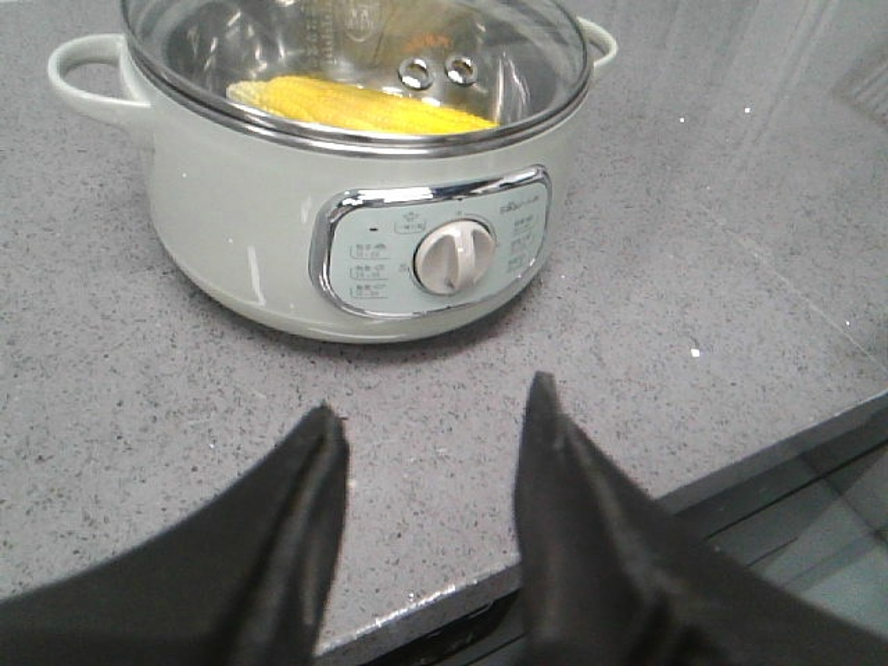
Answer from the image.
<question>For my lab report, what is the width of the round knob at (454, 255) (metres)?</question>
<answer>Around 0.039 metres.</answer>
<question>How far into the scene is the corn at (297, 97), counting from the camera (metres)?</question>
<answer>Around 0.384 metres.</answer>
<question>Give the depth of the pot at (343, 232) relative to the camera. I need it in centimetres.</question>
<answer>Around 29.4 centimetres.</answer>
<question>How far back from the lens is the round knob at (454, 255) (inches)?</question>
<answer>Around 12.1 inches.</answer>
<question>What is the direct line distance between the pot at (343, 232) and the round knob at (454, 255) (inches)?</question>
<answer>Around 2.0 inches.</answer>
